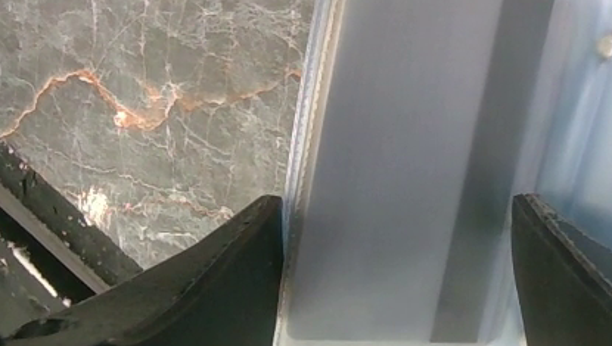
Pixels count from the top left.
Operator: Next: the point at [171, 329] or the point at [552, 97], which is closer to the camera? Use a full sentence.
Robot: Checking the point at [171, 329] against the point at [552, 97], the one with less depth is the point at [171, 329].
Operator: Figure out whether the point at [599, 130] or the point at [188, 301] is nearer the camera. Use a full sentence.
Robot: Measured from the camera, the closer of the point at [188, 301] and the point at [599, 130] is the point at [188, 301].
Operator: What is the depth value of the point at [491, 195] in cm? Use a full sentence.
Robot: In camera coordinates, the point at [491, 195] has a depth of 14.2 centimeters.
